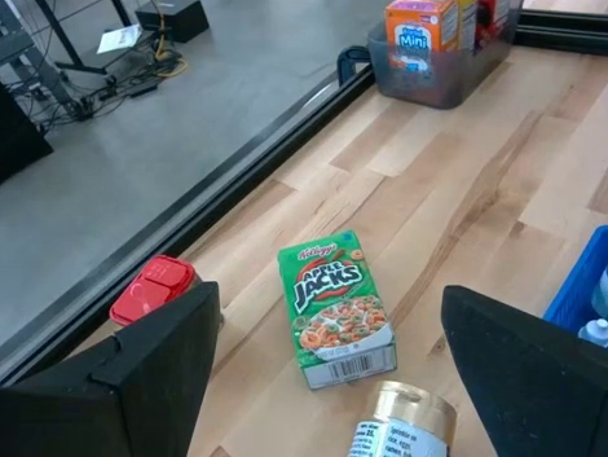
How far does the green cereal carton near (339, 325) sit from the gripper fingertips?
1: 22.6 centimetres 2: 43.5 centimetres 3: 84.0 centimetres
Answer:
1: 22.6 centimetres
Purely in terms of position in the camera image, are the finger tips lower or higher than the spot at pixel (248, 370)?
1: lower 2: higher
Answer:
2: higher
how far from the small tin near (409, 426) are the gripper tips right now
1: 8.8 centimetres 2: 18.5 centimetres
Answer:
2: 18.5 centimetres
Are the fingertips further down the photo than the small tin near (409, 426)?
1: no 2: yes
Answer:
1: no
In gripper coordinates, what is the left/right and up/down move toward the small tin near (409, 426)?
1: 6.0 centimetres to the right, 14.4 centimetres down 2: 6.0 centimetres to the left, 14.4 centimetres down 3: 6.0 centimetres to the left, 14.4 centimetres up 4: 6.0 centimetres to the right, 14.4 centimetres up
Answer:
1: 6.0 centimetres to the right, 14.4 centimetres down
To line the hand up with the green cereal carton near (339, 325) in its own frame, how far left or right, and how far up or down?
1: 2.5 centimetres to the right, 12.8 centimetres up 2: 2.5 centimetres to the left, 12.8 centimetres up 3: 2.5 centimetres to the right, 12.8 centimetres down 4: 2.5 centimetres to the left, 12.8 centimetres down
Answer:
3: 2.5 centimetres to the right, 12.8 centimetres down
